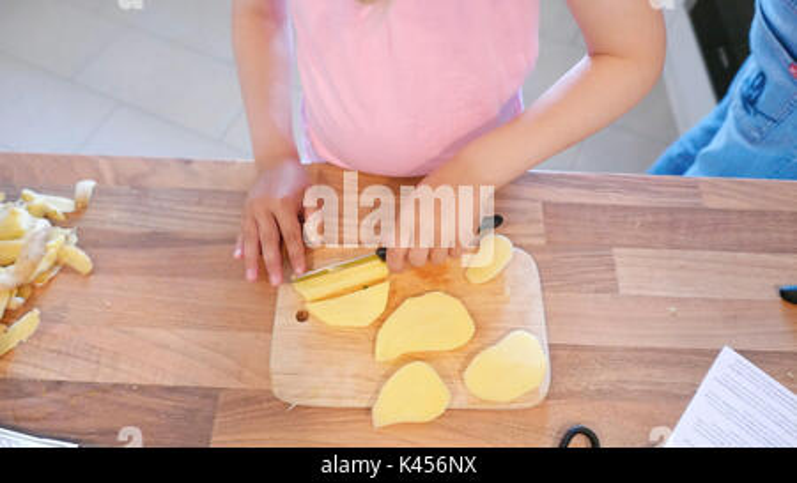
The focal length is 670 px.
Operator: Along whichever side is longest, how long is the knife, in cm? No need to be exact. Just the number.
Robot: 20
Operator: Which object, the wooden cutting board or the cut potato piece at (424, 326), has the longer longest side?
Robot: wooden cutting board
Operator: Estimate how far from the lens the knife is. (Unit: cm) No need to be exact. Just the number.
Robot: 60
